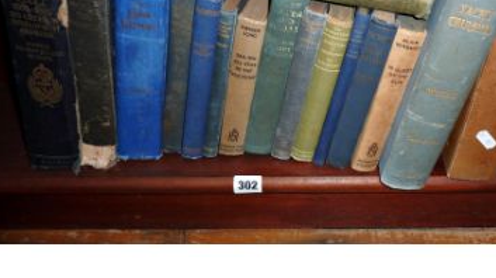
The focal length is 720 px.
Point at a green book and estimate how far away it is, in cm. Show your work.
Pixel: (322, 82)
Endpoints: (299, 160), (343, 7)
Span in pixels = √((343 − 299)² + (160 − 7)²) = 159 px
Actual span ≈ 15.5 cm
Depth = focal length × actual span / span in pixels = 720 × 15.5 / 159 = 70.2 cm
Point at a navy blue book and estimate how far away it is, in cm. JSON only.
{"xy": [142, 47], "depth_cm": 66.0}
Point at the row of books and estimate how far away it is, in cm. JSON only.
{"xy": [307, 48], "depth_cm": 67.9}
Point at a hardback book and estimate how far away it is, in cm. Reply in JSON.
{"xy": [450, 45], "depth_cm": 64.6}
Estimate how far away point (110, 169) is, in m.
0.720
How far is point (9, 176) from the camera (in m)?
0.708
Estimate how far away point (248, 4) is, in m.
0.689
